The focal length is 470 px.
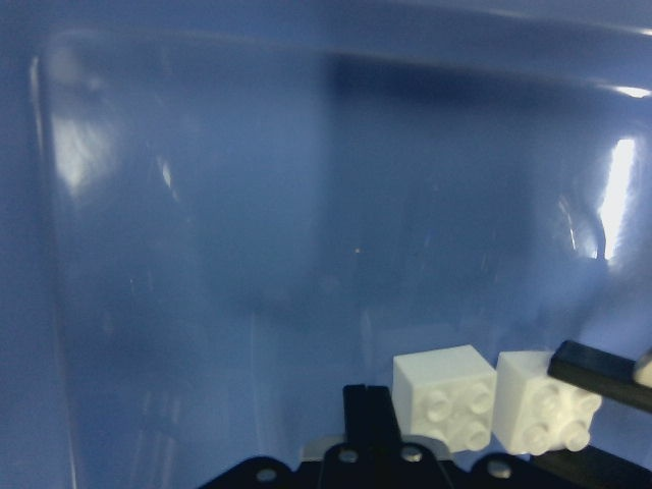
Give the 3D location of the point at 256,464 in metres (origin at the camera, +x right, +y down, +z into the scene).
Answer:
(-0.016, 0.049, 0.107)

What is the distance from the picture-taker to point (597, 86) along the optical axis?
162 millimetres

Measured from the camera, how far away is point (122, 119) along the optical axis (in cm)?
13.1

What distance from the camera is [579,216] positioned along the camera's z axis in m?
0.177

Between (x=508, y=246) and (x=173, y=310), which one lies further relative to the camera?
(x=508, y=246)

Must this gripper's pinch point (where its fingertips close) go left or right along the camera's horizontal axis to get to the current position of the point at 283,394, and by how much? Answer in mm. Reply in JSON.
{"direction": "left", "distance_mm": 29}

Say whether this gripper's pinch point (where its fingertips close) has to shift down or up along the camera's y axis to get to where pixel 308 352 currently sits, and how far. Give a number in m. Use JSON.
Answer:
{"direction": "up", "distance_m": 0.019}

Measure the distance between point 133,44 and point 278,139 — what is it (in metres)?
0.046

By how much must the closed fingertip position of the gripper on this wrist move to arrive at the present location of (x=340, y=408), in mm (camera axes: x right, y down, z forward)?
(-8, 4, 19)

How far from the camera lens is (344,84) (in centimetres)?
14.2

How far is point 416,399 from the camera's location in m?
0.160

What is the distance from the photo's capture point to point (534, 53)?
0.472 ft

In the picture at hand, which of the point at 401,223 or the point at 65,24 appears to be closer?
the point at 65,24

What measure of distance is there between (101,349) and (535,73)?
0.166m

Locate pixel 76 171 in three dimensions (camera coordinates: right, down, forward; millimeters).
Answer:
(-71, -21, 133)

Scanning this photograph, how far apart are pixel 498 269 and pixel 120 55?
0.142 meters

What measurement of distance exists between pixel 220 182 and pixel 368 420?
0.082m

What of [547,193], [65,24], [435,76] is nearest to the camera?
[65,24]

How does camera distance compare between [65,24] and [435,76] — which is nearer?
[65,24]

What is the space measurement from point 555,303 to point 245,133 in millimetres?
136

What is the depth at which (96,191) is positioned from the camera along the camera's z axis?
0.444 feet

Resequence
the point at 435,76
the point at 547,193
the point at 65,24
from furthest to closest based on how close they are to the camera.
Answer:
the point at 547,193, the point at 435,76, the point at 65,24

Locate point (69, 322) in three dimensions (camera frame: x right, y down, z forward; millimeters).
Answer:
(-79, 23, 145)

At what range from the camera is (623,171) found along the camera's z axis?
17.6 centimetres

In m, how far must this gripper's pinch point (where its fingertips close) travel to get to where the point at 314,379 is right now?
0.023

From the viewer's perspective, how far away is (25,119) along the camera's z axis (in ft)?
0.404

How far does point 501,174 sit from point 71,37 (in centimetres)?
13.7
